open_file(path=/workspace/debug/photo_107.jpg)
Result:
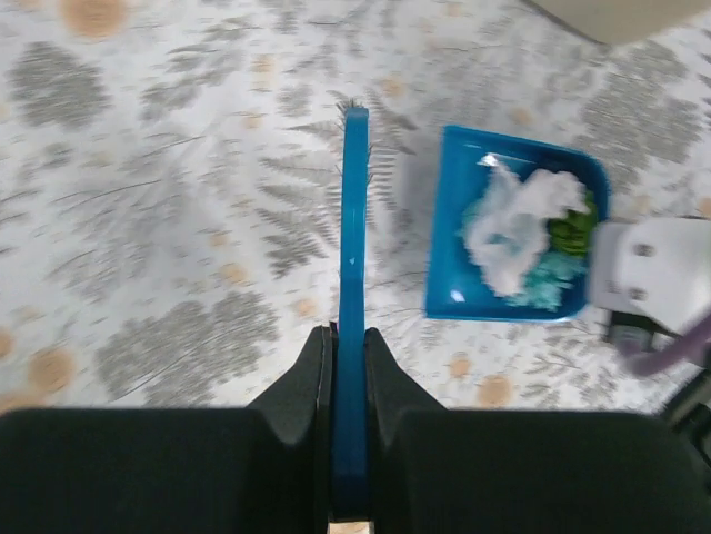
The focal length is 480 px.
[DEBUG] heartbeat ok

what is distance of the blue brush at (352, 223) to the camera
around 146 mm
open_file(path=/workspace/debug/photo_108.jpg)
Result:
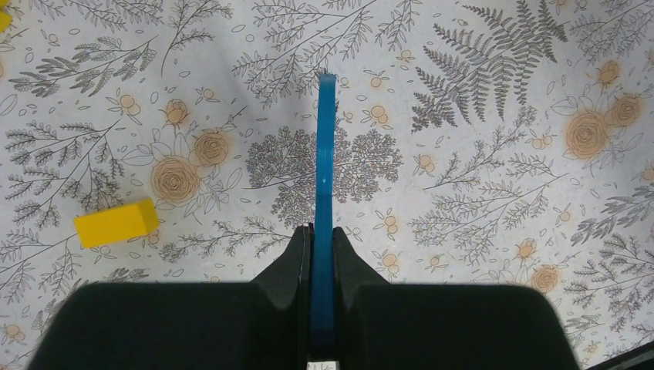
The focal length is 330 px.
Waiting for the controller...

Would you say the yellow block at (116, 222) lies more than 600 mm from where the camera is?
no
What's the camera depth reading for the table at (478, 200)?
around 301 mm
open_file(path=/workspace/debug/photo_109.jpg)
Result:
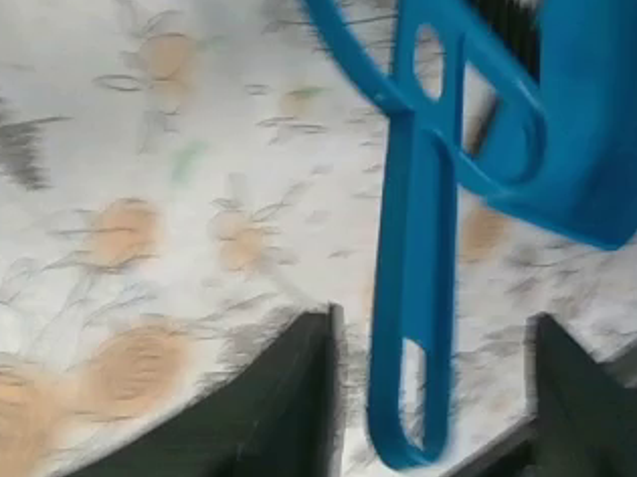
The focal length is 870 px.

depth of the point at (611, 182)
around 362 mm
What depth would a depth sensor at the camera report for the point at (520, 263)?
around 352 mm
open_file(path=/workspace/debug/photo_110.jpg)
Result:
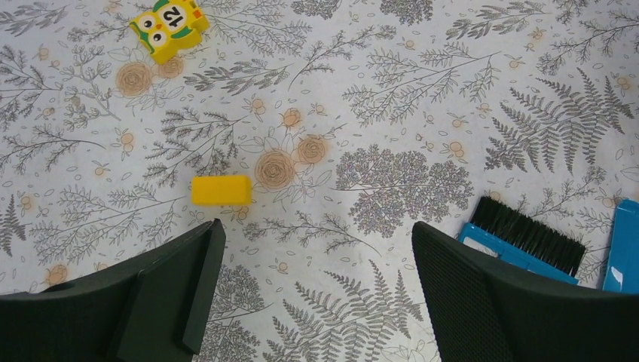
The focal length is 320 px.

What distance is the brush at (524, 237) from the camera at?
around 297 mm
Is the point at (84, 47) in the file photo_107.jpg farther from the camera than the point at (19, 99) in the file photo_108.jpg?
yes
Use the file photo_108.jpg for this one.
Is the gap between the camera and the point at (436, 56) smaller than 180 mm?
no
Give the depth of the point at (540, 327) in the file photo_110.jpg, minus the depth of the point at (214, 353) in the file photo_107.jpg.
-289 mm
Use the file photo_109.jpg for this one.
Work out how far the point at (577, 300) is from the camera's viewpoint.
around 402 mm
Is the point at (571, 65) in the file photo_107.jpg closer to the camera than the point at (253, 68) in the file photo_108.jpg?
no
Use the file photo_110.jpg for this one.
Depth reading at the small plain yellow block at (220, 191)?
around 292 mm
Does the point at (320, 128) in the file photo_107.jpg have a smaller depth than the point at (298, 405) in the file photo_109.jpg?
no
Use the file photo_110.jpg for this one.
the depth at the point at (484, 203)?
around 303 mm
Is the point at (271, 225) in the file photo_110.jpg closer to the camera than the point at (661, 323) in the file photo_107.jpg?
no
